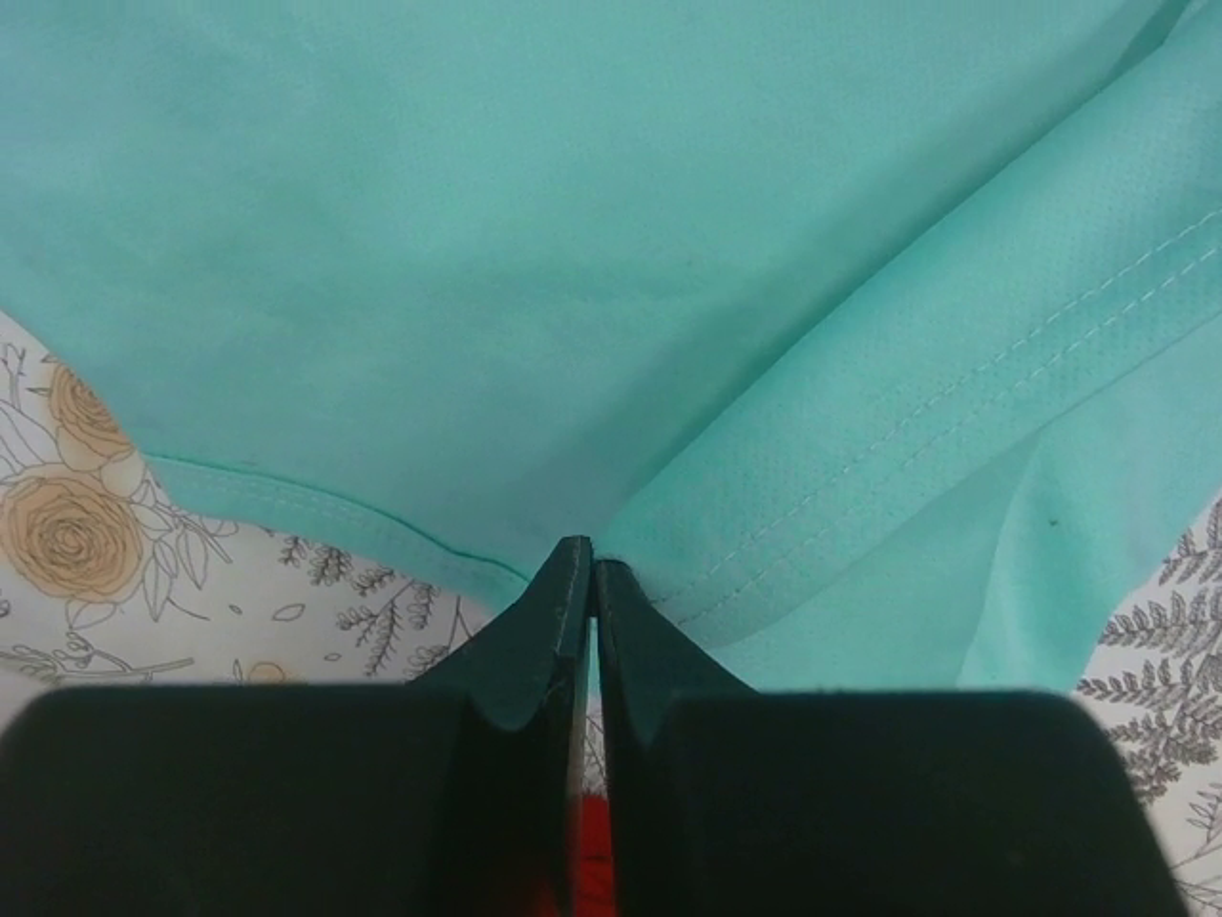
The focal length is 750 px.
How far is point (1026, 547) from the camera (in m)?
0.174
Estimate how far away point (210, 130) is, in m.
0.169
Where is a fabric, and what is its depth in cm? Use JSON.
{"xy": [736, 291], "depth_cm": 17.0}
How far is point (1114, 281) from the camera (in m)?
0.136
